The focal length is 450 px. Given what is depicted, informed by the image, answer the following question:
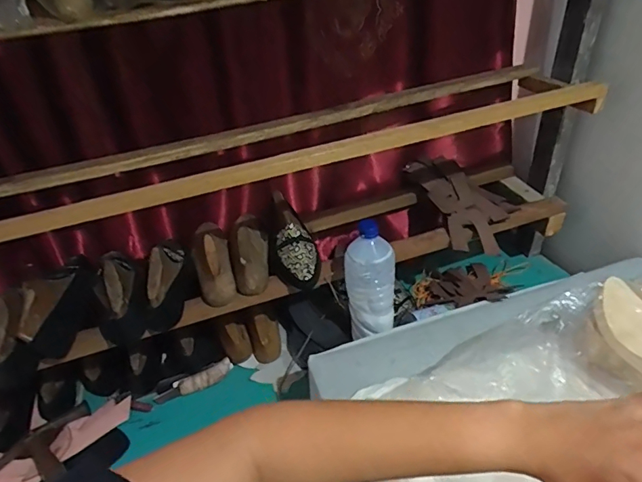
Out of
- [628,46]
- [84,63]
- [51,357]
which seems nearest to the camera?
[84,63]

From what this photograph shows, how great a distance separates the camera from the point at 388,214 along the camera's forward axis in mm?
1039

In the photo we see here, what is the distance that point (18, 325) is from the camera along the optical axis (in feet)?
2.084

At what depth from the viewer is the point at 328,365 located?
2.379ft

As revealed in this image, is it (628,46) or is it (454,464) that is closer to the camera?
(454,464)

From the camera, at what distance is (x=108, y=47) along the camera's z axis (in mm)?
525

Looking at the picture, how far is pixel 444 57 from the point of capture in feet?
2.990

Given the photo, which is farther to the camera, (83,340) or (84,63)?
(83,340)

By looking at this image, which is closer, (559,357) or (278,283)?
(559,357)

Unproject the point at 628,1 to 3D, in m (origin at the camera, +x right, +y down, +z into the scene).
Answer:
(0.517, -0.402, 0.750)

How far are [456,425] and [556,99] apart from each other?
0.687 metres

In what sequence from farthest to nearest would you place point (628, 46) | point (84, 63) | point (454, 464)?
point (628, 46), point (84, 63), point (454, 464)

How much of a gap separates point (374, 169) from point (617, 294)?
0.511 metres

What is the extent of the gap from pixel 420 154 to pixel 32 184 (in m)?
0.761

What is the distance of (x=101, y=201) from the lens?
581 millimetres

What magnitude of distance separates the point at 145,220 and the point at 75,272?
163 mm

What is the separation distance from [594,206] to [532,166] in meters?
0.158

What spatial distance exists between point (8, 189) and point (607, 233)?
113.4cm

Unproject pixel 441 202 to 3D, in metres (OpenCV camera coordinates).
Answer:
(0.248, -0.079, 0.921)

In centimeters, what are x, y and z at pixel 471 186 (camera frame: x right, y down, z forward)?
(30.8, -11.2, 91.4)

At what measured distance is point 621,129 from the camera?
0.872m

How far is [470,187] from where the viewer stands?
91.6 cm

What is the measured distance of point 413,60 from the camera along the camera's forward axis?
89.7 cm
